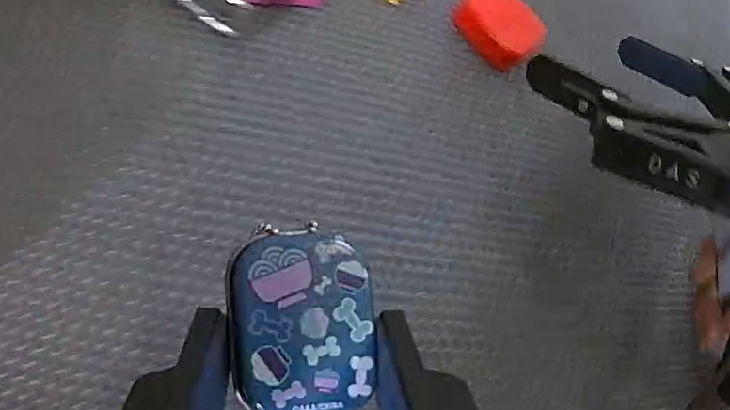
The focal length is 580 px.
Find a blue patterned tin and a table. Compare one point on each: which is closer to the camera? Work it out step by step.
Blue patterned tin: pixel (304, 338), depth ≈ 10.6 cm
Table: pixel (119, 134), depth ≈ 20.7 cm
Compare the depths: 10.6 < 20.7
Answer: blue patterned tin
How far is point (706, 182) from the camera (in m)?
0.177
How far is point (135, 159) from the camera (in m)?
0.205
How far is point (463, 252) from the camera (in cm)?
23.3
